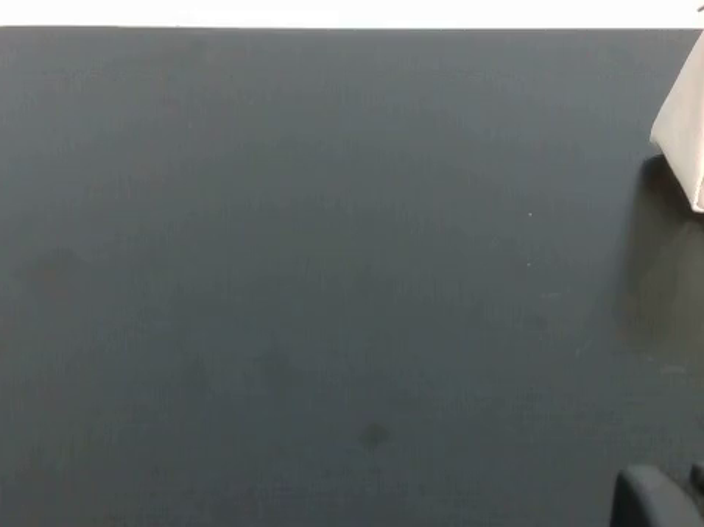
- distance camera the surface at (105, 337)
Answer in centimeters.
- Depth: 29.1 centimeters.
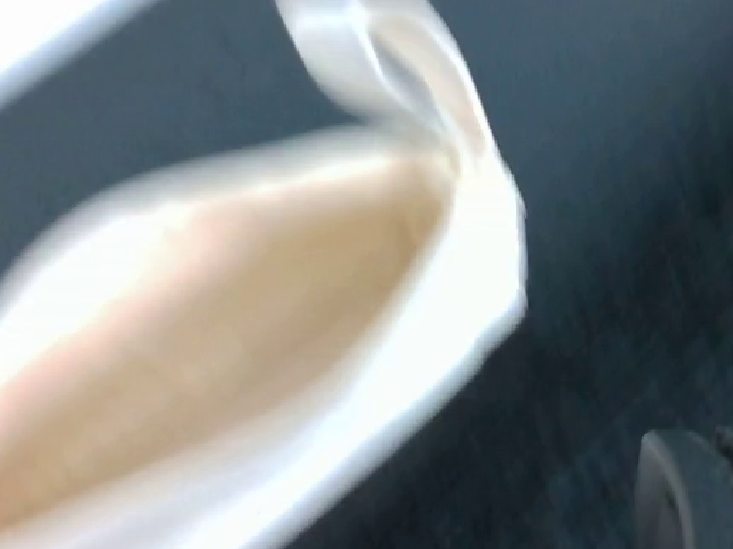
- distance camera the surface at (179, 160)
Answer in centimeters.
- Depth: 30.7 centimeters.
